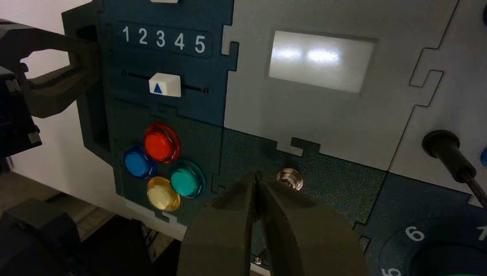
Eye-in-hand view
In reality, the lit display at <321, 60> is 1.0 inches wide.
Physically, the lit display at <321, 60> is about 2.0 inches in length.
